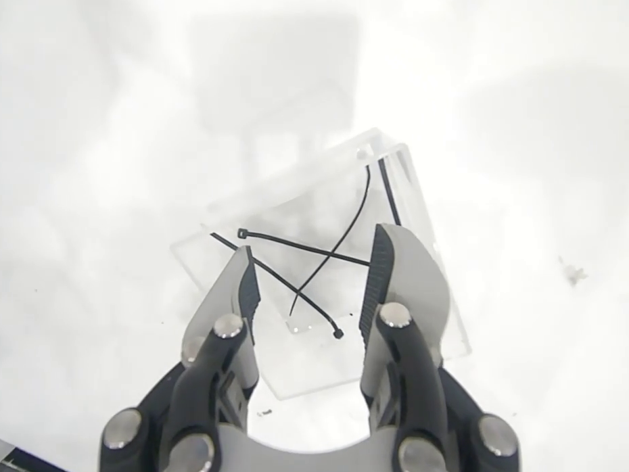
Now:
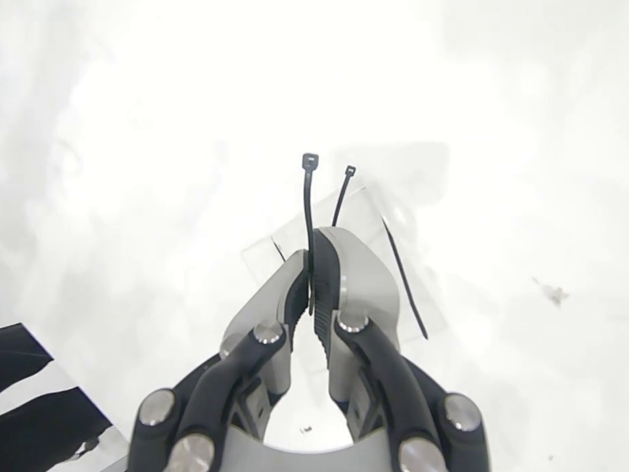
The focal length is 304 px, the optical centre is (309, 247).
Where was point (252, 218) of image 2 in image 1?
[189, 153]
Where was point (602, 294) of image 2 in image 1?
[618, 275]
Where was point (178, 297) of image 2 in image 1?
[61, 269]
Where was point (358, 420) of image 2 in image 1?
on the gripper
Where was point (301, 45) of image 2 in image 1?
out of view
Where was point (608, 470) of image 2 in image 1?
[556, 419]
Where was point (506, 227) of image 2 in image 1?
[552, 197]
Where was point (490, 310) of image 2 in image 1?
[501, 289]
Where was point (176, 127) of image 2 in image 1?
out of view
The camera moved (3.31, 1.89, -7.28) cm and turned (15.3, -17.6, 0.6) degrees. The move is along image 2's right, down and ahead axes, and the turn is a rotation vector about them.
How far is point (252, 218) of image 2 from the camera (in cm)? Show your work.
In image 1: (189, 153)
Lens distortion: small
Without the rotation = (189, 153) rotated by (-15.3, 17.6, -0.6) degrees = (291, 241)
Disparity in x = 291 - 252 = 39 px
Pixels from centre = 291 - 309 = -18 px
Depth = (focal length * move right - pixels from centre * move ahead) / disparity = (304 * 3.31 - (-18) * (-7.28)) / 39 = (1006.24 - 131.04) / 39 = 875.2 / 39 = 22.4 cm
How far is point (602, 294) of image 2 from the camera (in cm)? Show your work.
In image 1: (618, 275)
Lens distortion: small
Without the rotation = (618, 275) rotated by (-15.3, 17.6, -0.6) degrees = (959, 399)
Disparity in x = 959 - 602 = 357 px
Pixels from centre = 959 - 309 = 650 px
Depth = (focal length * move right - pixels from centre * move ahead) / disparity = (304 * 3.31 - 650 * (-7.28)) / 357 = (1006.24 - (-4732)) / 357 = 5738.24 / 357 = 16.1 cm
